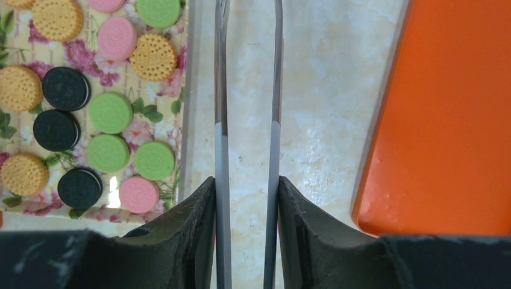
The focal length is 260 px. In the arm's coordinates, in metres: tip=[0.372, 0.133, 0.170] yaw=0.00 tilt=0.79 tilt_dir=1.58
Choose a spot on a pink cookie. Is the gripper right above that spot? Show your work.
Pink cookie: pixel (139, 191)
Spot straight below the gripper: (251, 153)
Gap right in the image ≈ -0.128 m
Gap up in the image ≈ -0.044 m
Image right, in the arm's axes = (cos(yaw), sin(yaw)) = (cos(0.00), sin(0.00)) = (1.000, 0.000)
Image up, in the arm's axes = (-sin(yaw), cos(yaw)) = (0.000, 1.000)
Move = gap right * image right + gap up * image up = -0.128 * (1.000, 0.000) + (-0.044) * (0.000, 1.000) = (-0.128, -0.044) m
Target = tip + move = (0.372, 0.133) + (-0.128, -0.044) = (0.244, 0.089) m
Distance to move = sqrt((-0.128)^2 + (-0.044)^2) = 0.135 m
Lined up (within 0.02 m)? 0.135 >= 0.02, so no
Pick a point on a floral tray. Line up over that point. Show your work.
Floral tray: pixel (27, 50)
Spot straight below the gripper: (251, 153)
Gap right in the image ≈ -0.244 m
Gap up in the image ≈ 0.111 m
Image right, in the arm's axes = (cos(yaw), sin(yaw)) = (cos(0.00), sin(0.00)) = (1.000, 0.000)
Image up, in the arm's axes = (-sin(yaw), cos(yaw)) = (0.000, 1.000)
Move = gap right * image right + gap up * image up = -0.244 * (1.000, 0.000) + 0.111 * (0.000, 1.000) = (-0.244, 0.111) m
Target = tip + move = (0.372, 0.133) + (-0.244, 0.111) = (0.128, 0.244) m
Distance to move = sqrt((-0.244)^2 + 0.111^2) = 0.268 m
Already lined up (within 0.02 m)? 0.268 >= 0.02, so no
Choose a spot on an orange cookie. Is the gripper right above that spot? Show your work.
Orange cookie: pixel (153, 59)
Spot straight below the gripper: (251, 153)
Gap right in the image ≈ -0.103 m
Gap up in the image ≈ 0.100 m
Image right, in the arm's axes = (cos(yaw), sin(yaw)) = (cos(0.00), sin(0.00)) = (1.000, 0.000)
Image up, in the arm's axes = (-sin(yaw), cos(yaw)) = (0.000, 1.000)
Move = gap right * image right + gap up * image up = -0.103 * (1.000, 0.000) + 0.100 * (0.000, 1.000) = (-0.103, 0.100) m
Target = tip + move = (0.372, 0.133) + (-0.103, 0.100) = (0.269, 0.233) m
Distance to move = sqrt((-0.103)^2 + 0.100^2) = 0.144 m
Lined up (within 0.02 m)? 0.144 >= 0.02, so no
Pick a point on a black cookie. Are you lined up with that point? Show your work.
Black cookie: pixel (66, 87)
Spot straight below the gripper: (251, 153)
Gap right in the image ≈ -0.196 m
Gap up in the image ≈ 0.071 m
Image right, in the arm's axes = (cos(yaw), sin(yaw)) = (cos(0.00), sin(0.00)) = (1.000, 0.000)
Image up, in the arm's axes = (-sin(yaw), cos(yaw)) = (0.000, 1.000)
Move = gap right * image right + gap up * image up = -0.196 * (1.000, 0.000) + 0.071 * (0.000, 1.000) = (-0.196, 0.071) m
Target = tip + move = (0.372, 0.133) + (-0.196, 0.071) = (0.176, 0.204) m
Distance to move = sqrt((-0.196)^2 + 0.071^2) = 0.208 m
Lined up (within 0.02 m)? 0.208 >= 0.02, so no
